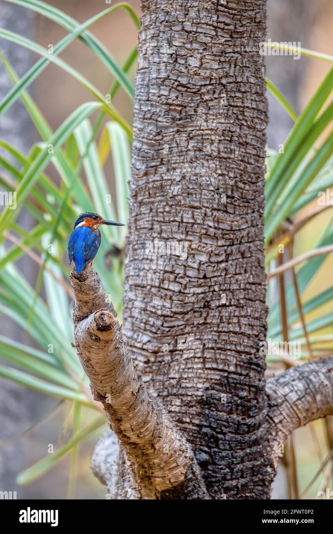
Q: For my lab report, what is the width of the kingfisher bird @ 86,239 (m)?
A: about 0.055 meters
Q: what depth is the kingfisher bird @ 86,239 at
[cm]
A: about 137.0 centimeters
